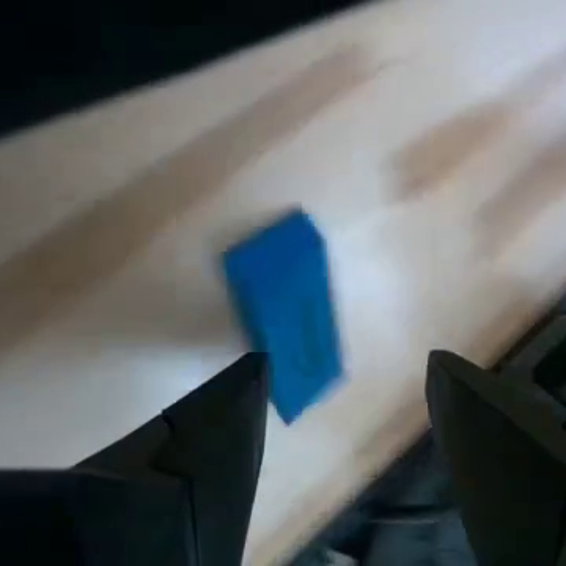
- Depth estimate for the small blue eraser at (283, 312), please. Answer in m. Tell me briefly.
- The camera sees the small blue eraser at (283, 312) at a depth of 0.109 m.
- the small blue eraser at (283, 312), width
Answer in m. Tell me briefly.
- For the small blue eraser at (283, 312), the width is 0.021 m.
